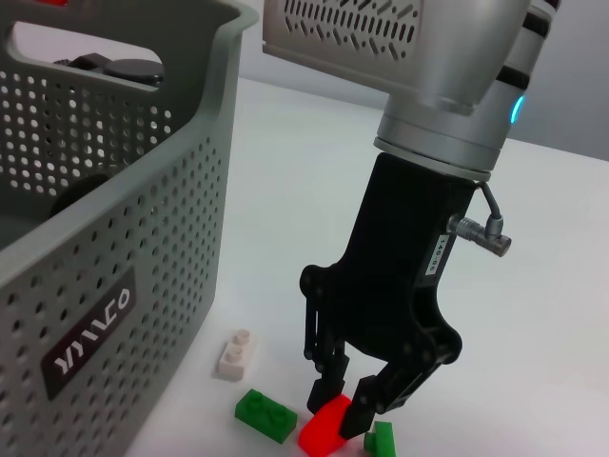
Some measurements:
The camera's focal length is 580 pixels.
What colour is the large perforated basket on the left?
The basket is grey.

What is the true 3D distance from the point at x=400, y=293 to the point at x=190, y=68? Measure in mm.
193 mm

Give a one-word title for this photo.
Robotics

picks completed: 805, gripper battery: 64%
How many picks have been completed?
805 picks have been completed.

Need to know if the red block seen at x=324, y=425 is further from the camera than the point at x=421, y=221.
Yep

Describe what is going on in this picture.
A robot arm with a black gripper is reaching down to toy bricks on a white surface, next to a plastic basket with holes in its sides.

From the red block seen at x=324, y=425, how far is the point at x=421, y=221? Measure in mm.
127 mm

